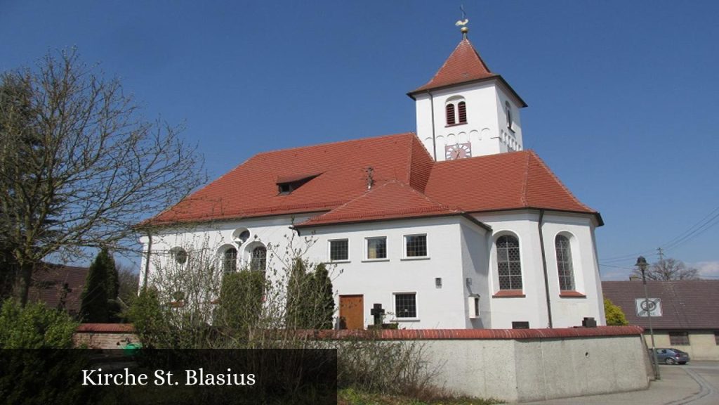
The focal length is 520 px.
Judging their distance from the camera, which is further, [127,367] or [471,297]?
[471,297]

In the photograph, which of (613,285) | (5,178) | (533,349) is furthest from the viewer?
(613,285)

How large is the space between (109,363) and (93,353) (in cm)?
441

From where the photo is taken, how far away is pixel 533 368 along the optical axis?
41.9 ft

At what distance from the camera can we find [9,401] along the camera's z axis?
22.7ft

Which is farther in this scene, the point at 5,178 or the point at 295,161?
the point at 295,161

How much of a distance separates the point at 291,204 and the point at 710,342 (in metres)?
35.8

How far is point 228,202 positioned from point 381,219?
32.6 ft

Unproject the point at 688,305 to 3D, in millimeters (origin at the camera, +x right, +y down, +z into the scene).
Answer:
(26903, 8412, 42469)

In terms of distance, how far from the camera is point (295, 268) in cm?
1045

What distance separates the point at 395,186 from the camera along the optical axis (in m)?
21.1

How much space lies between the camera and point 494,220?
838 inches

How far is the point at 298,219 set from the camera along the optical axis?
23453 millimetres

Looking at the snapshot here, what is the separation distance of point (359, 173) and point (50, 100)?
591 inches

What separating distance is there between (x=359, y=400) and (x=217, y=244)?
15.0 m

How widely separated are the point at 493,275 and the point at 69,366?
16298 mm

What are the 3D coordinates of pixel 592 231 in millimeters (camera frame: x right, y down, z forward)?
(10284, 1284, 22875)

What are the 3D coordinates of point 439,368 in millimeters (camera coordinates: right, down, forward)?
(1970, 4070, 12727)

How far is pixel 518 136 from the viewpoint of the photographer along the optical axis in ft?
99.1

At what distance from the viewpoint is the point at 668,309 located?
43.0 metres

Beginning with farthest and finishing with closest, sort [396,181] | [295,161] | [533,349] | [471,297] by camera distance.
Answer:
[295,161], [396,181], [471,297], [533,349]

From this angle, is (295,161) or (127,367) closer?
(127,367)

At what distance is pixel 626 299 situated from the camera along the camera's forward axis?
4566cm
